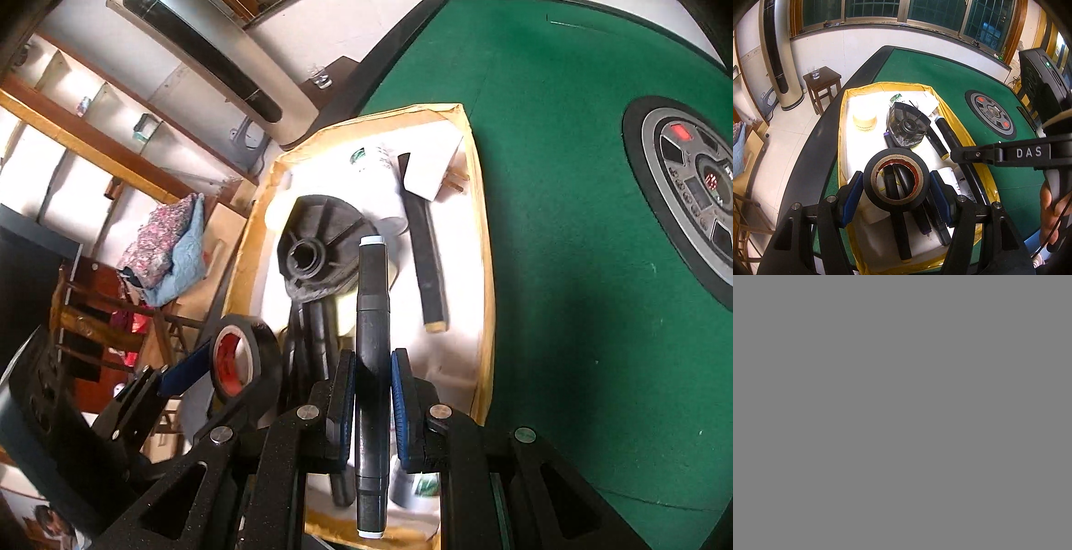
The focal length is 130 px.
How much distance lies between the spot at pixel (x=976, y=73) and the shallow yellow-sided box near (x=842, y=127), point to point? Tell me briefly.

roughly 68.9 cm

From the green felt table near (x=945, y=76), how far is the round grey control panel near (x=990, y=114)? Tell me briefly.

About 20.7 cm.

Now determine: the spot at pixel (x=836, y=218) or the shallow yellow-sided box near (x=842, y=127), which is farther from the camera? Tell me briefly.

The shallow yellow-sided box near (x=842, y=127).

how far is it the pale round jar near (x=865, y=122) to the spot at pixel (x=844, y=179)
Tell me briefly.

Around 8.6 cm.

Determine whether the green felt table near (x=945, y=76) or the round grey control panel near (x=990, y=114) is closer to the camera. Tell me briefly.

Going with the round grey control panel.

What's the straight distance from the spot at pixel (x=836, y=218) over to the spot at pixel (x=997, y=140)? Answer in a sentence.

It's about 34.2 cm.

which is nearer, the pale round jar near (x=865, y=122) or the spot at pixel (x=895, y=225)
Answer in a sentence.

The spot at pixel (x=895, y=225) is closer to the camera.

